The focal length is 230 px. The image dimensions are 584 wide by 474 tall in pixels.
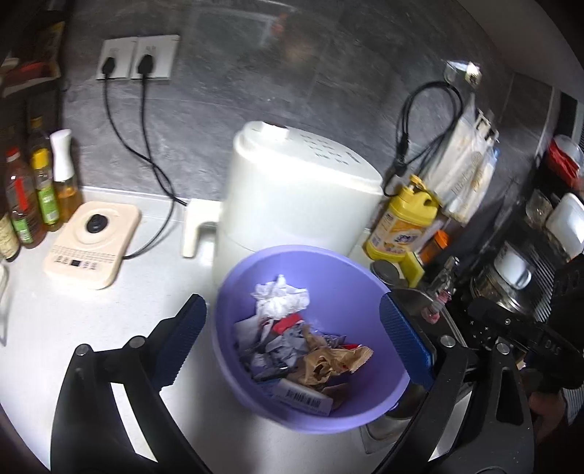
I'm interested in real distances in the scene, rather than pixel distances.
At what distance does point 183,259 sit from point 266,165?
10.89 inches

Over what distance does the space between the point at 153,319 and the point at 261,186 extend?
0.258 meters

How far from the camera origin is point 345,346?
0.262 metres

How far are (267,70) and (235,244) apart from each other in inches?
12.13

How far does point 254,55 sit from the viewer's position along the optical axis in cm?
29.6

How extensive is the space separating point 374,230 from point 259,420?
0.531 metres

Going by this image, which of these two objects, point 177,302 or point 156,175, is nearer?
point 177,302

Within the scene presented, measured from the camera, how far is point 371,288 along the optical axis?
0.248 m

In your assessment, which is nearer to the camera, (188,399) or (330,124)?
(188,399)

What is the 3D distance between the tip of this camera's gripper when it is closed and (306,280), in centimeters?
14.6

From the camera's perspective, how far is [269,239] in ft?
0.849

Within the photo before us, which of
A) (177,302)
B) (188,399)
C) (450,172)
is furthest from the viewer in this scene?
(450,172)

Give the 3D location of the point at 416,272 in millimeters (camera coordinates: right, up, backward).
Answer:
(326, -99, -515)

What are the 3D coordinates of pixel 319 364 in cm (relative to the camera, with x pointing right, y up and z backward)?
(3.2, -14.8, -22.2)

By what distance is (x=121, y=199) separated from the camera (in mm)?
397

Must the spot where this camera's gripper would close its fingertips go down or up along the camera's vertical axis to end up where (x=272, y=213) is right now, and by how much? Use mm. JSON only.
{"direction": "up", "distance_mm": 57}

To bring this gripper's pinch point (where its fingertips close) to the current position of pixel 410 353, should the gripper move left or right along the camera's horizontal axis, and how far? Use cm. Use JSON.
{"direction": "right", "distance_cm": 5.1}

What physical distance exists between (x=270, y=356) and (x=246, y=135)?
0.855 ft

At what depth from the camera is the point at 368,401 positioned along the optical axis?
0.489 feet

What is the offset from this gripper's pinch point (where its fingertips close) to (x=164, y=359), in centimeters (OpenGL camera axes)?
(-4.8, -1.3, 6.5)

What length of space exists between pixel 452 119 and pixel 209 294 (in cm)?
68.5

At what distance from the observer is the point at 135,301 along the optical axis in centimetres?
28.4

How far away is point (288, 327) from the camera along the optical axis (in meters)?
0.245

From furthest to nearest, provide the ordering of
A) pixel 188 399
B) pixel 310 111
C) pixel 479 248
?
pixel 479 248, pixel 310 111, pixel 188 399

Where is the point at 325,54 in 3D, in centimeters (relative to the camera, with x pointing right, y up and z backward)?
(6.2, 33.0, -31.0)

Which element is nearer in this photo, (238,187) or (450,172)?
(238,187)

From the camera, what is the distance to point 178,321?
0.082 metres
